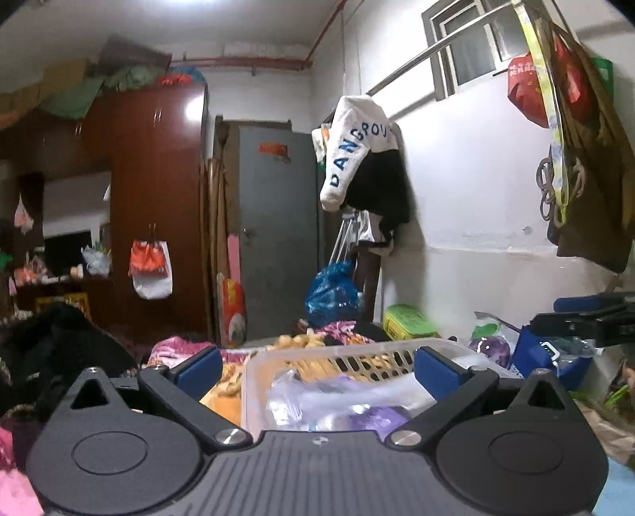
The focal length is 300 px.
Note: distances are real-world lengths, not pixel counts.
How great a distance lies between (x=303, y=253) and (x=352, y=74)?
5.508 ft

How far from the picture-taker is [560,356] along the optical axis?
587 mm

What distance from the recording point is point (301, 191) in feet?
8.889

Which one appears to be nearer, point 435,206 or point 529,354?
point 529,354

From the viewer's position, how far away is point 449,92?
1074mm

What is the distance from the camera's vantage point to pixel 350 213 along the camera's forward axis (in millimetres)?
1986

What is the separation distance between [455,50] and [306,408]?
5.312 feet

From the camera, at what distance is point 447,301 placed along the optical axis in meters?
1.216

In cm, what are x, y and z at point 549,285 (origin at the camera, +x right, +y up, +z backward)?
(72.8, -1.0, -72.3)

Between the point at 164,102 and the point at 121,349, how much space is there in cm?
199.8

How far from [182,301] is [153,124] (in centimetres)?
149.1

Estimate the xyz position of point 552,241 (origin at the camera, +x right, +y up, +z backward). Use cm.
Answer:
(55.5, 9.7, -53.4)

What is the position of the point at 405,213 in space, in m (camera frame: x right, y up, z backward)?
(0.431, 0.341, -1.392)

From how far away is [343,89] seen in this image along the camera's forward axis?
1.988 metres

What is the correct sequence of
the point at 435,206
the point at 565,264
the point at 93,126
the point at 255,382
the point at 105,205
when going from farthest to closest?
the point at 105,205 > the point at 93,126 > the point at 435,206 > the point at 565,264 > the point at 255,382

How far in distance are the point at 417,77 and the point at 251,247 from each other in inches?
77.32

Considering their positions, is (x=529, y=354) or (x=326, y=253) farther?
(x=326, y=253)

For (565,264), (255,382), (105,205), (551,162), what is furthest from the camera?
(105,205)

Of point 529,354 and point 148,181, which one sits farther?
point 148,181

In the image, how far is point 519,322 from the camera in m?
0.843

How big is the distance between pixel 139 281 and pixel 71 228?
116.7 cm

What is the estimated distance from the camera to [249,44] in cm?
233.2

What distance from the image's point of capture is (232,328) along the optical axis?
2510mm
